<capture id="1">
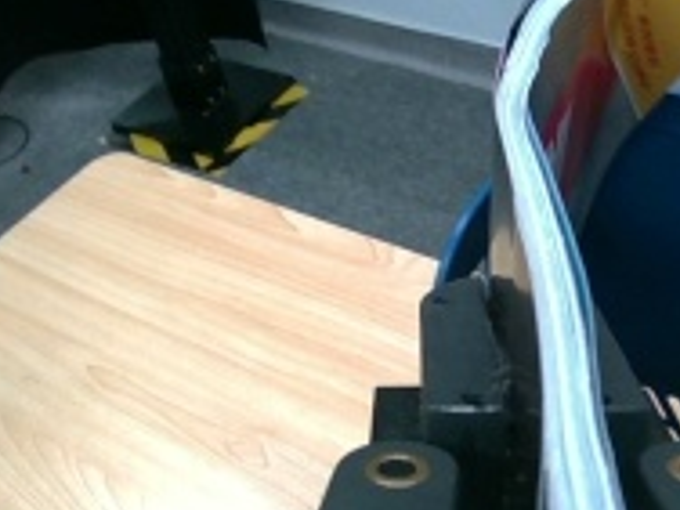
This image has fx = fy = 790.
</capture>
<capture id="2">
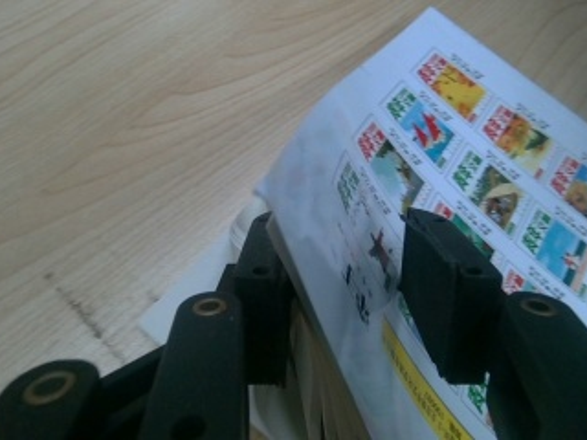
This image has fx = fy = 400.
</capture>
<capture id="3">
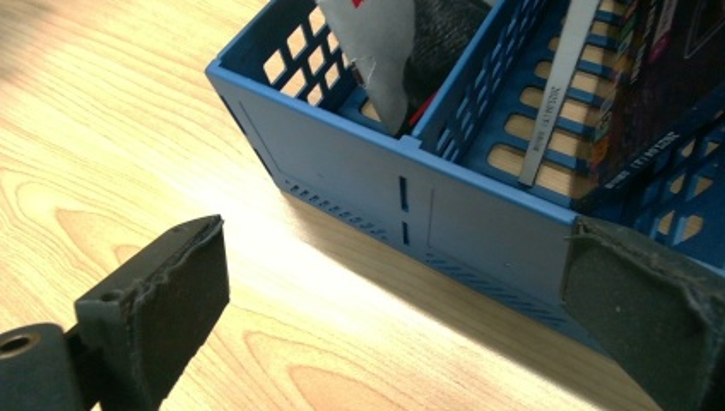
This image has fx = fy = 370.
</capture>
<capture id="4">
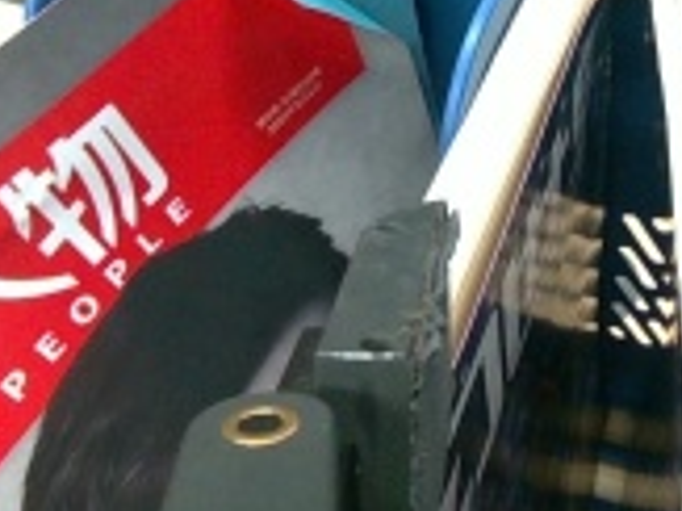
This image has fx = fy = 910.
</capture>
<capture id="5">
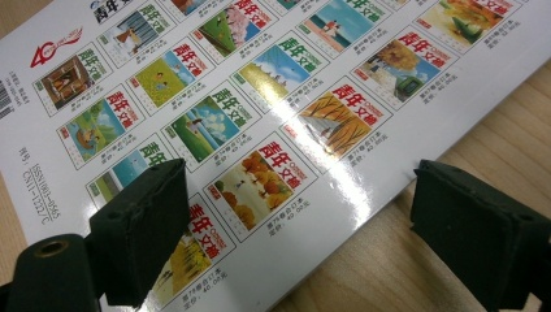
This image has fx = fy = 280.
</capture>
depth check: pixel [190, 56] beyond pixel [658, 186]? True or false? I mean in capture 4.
False.

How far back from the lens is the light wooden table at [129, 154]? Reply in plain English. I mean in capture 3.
As far as I can tell, the light wooden table at [129, 154] is 243 millimeters from the camera.

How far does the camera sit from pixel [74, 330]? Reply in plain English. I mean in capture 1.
The distance between the lens and pixel [74, 330] is 566 millimeters.

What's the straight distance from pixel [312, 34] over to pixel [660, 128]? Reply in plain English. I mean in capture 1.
As the crow flies, pixel [312, 34] to pixel [660, 128] is 1808 millimeters.

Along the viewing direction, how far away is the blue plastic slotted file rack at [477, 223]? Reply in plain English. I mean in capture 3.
The blue plastic slotted file rack at [477, 223] lies at roughly 118 millimeters from the camera.

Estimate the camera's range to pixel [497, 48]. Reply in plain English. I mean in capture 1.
Pixel [497, 48] has a depth from the camera of 1653 millimeters.

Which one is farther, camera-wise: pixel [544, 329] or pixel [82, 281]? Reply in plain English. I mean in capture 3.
Of pixel [544, 329] and pixel [82, 281], the one with the larger depth is pixel [82, 281].

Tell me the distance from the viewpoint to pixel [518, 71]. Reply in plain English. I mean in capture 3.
Pixel [518, 71] lies at roughly 225 millimeters from the camera.

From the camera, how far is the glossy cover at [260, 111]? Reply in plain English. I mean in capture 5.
Looking through the camera, the glossy cover at [260, 111] is about 107 millimeters away.

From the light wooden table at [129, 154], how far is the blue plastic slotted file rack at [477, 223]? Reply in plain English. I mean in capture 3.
In the real scene, the light wooden table at [129, 154] and the blue plastic slotted file rack at [477, 223] are separated by 230 millimeters, point to point.

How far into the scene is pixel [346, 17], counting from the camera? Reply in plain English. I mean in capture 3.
Along the camera's viewing axis, pixel [346, 17] is 130 millimeters out.

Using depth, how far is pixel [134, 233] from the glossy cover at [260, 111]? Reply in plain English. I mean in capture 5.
Between pixel [134, 233] and the glossy cover at [260, 111], the distance is 63 millimeters.

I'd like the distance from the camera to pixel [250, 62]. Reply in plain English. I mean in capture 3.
The distance between the lens and pixel [250, 62] is 151 millimeters.

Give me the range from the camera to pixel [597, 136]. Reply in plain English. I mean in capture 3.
Seen from the camera, pixel [597, 136] lies at a depth of 186 millimeters.

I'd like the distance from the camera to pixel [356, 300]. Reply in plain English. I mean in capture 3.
Pixel [356, 300] has a depth from the camera of 181 millimeters.

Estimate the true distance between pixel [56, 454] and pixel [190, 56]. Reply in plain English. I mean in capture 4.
Pixel [190, 56] lies at a distance from pixel [56, 454] of about 89 millimeters.

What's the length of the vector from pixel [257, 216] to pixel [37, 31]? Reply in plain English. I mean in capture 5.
A string stretched from pixel [257, 216] to pixel [37, 31] would measure 183 millimeters.

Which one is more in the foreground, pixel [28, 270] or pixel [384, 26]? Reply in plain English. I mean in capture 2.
Weighing pixel [28, 270] against pixel [384, 26] for camera distance, the nearer is pixel [28, 270].

